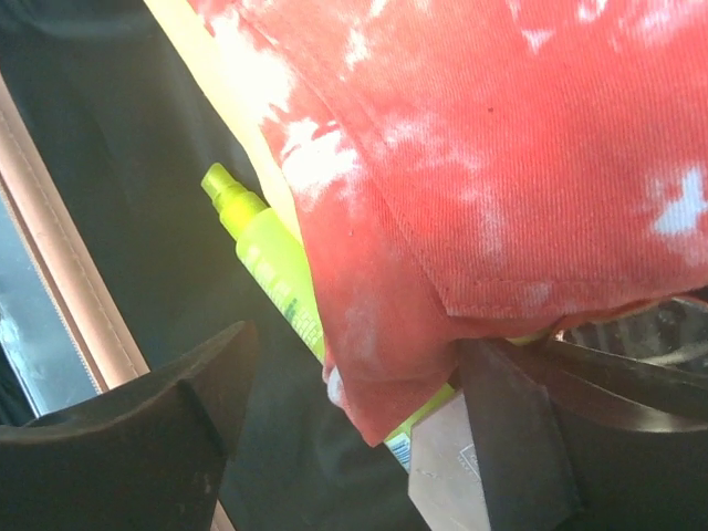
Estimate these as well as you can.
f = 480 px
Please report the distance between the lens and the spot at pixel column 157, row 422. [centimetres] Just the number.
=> 8.0
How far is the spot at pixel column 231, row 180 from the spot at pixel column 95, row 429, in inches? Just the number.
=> 7.4
